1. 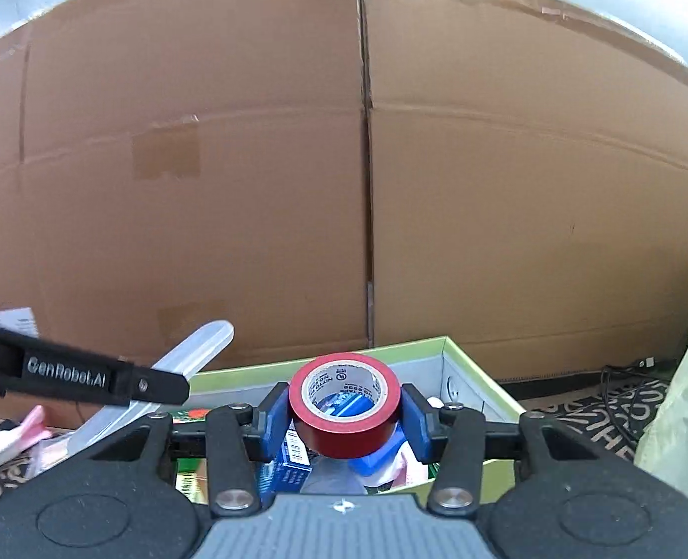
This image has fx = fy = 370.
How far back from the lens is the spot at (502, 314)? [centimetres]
35.8 cm, roughly.
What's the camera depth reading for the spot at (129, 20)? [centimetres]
About 24.1 cm.
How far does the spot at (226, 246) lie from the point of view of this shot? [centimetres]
I'd estimate 31.5 cm.
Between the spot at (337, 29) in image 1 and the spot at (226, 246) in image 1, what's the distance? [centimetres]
About 21.9 cm.
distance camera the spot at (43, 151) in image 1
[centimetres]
That's 26.0 cm.
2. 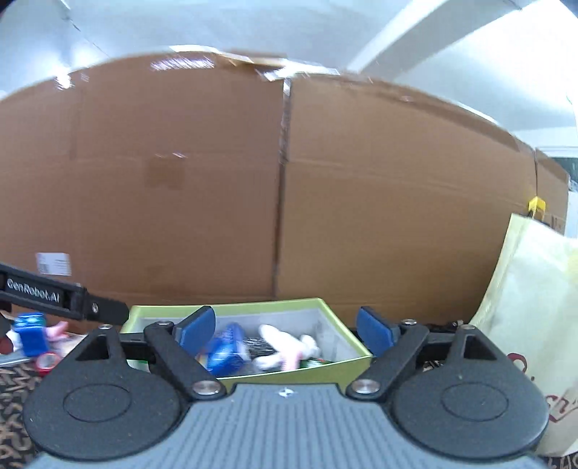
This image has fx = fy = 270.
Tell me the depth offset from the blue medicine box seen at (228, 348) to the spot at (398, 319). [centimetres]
The spot at (398, 319) sits 16.9 cm further back.
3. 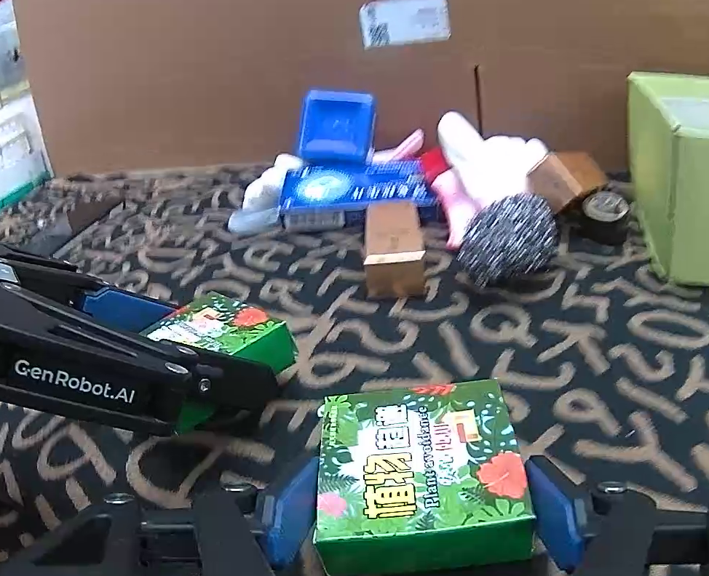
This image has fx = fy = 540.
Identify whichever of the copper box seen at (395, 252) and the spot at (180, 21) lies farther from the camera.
The spot at (180, 21) lies farther out.
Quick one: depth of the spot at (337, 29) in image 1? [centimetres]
Depth: 27.4 cm.
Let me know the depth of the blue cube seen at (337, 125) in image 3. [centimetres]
I'd estimate 41.1 cm.
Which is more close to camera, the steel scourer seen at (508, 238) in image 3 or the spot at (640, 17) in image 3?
That's the steel scourer seen at (508, 238) in image 3.
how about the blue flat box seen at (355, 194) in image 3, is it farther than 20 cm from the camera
Yes.
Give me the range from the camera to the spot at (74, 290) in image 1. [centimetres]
Depth: 30.2 cm.
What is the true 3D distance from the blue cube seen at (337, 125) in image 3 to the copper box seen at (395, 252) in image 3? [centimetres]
Approximately 17.1 cm.
